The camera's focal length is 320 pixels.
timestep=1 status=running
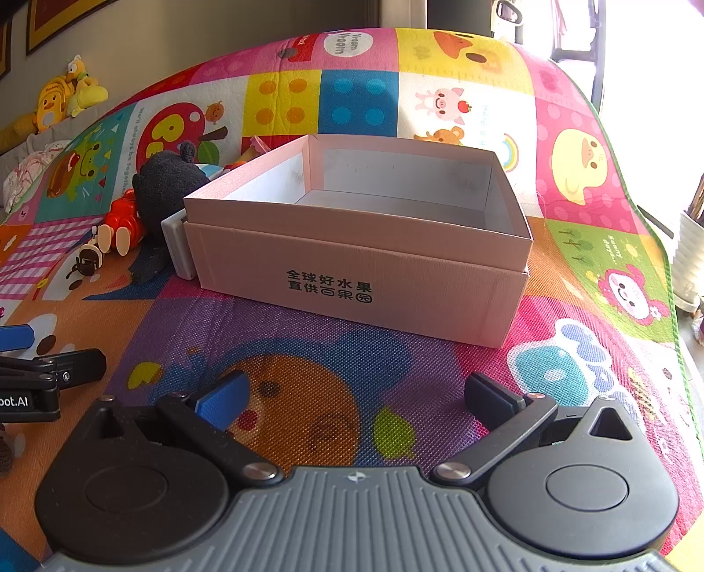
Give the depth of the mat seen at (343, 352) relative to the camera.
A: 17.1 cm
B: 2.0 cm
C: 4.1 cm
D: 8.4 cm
A
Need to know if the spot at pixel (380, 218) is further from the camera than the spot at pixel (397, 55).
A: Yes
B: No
B
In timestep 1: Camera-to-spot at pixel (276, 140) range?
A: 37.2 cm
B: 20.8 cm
A
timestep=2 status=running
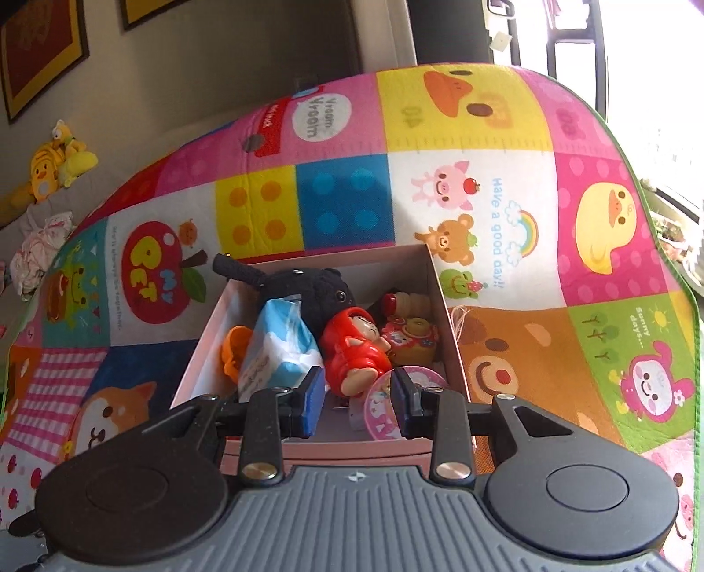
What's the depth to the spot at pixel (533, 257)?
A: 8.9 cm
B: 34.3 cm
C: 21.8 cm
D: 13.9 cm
B
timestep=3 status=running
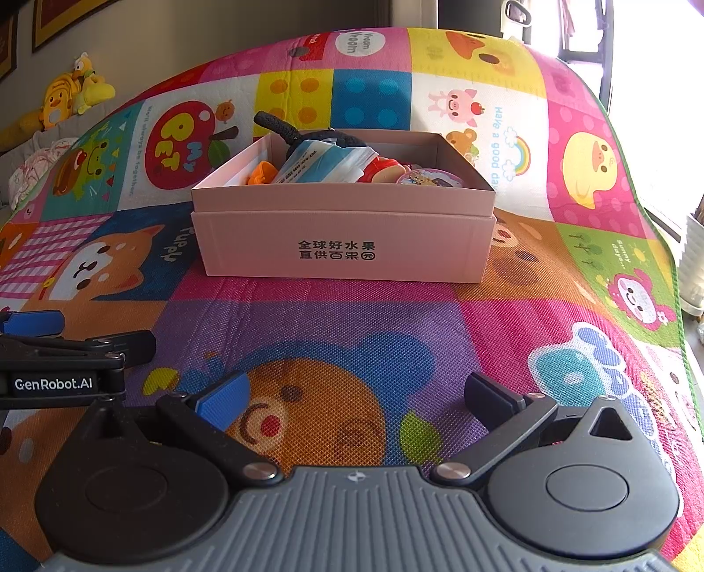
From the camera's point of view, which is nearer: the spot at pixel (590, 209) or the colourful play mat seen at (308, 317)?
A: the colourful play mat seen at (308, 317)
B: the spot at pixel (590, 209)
A
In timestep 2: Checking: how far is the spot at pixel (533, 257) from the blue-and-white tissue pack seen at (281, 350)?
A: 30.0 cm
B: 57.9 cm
A
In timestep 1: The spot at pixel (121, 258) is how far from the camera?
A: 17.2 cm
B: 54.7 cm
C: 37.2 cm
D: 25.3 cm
D
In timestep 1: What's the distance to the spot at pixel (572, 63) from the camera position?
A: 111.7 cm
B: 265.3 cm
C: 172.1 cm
C
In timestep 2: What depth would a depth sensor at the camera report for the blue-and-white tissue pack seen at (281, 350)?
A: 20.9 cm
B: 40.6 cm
A
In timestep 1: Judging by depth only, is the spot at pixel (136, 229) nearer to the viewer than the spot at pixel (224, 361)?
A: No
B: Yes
A
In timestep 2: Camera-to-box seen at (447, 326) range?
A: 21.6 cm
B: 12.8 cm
A
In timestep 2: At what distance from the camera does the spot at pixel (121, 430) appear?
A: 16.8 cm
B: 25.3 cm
B
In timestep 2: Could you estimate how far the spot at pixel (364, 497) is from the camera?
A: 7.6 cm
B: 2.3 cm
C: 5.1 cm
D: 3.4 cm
C
